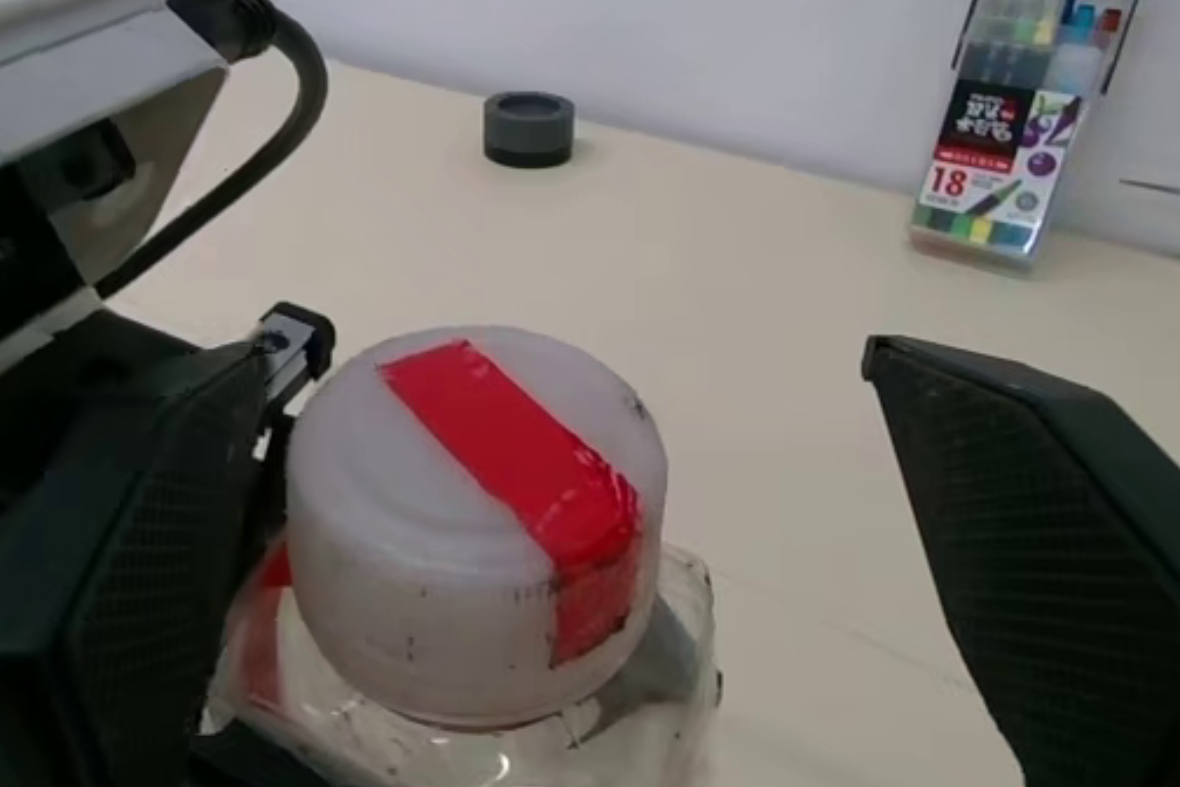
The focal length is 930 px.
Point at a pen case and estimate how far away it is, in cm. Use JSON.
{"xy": [1047, 19], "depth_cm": 54.4}
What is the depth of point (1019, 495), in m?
0.076
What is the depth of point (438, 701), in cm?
8.8
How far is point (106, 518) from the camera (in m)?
0.065
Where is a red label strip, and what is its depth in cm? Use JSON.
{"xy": [570, 500], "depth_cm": 8.2}
